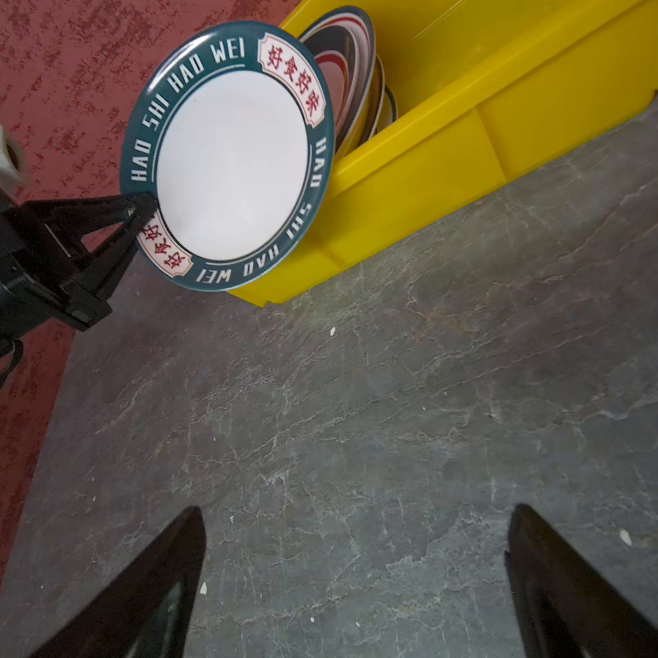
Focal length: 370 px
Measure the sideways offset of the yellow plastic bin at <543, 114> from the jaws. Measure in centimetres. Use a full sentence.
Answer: To line the gripper up with the yellow plastic bin at <543, 114>, it needs to move 11.2 cm right.
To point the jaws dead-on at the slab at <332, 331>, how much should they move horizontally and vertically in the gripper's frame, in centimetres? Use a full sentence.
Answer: In the tool frame, pointing the fingers straight at the slab at <332, 331> calls for a shift of 1.8 cm left and 6.5 cm down.
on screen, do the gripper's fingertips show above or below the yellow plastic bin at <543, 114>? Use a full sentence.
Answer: In the image, the gripper's fingertips are below the yellow plastic bin at <543, 114>.
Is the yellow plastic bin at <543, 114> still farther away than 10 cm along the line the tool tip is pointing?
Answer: Yes.
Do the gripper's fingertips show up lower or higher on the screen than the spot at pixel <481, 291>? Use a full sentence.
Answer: In the image, the gripper's fingertips appear lower than the spot at pixel <481, 291>.
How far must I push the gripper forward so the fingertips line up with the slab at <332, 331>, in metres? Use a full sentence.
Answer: The slab at <332, 331> lies ahead of the gripper tips, along the gripper axis, by 0.228 m.
